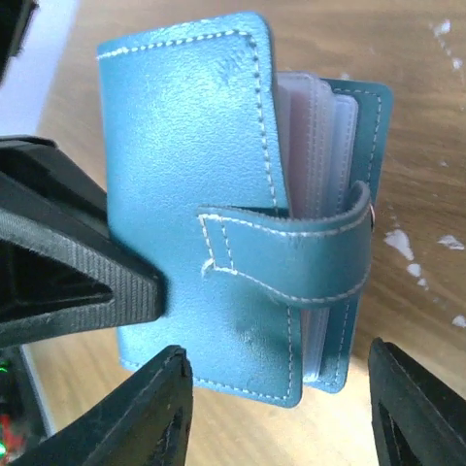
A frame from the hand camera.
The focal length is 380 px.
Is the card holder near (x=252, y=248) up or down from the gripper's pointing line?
Up.
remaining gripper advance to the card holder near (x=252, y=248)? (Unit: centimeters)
0.8 centimeters.
